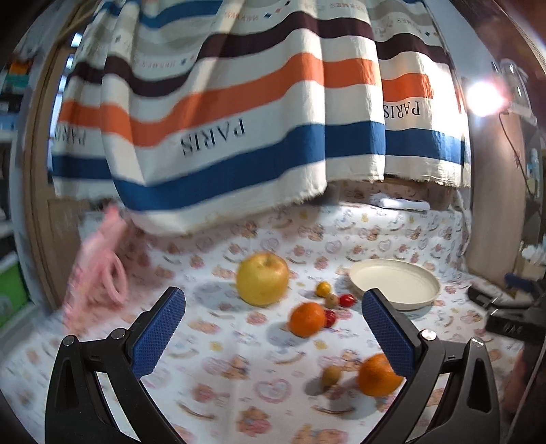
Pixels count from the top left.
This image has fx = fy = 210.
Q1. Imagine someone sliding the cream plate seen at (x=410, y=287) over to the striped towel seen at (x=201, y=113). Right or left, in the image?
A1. left

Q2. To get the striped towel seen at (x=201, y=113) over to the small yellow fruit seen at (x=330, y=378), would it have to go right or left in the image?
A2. right

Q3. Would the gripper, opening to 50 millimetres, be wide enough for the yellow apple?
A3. No.

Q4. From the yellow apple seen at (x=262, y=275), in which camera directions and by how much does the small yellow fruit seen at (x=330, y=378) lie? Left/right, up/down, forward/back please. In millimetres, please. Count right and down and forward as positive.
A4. +71, +76, -145

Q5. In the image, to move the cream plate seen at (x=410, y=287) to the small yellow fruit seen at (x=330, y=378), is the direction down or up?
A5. down

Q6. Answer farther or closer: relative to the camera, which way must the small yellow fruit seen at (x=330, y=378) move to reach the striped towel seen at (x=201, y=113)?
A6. farther

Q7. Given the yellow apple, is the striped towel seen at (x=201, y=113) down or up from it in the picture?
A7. up

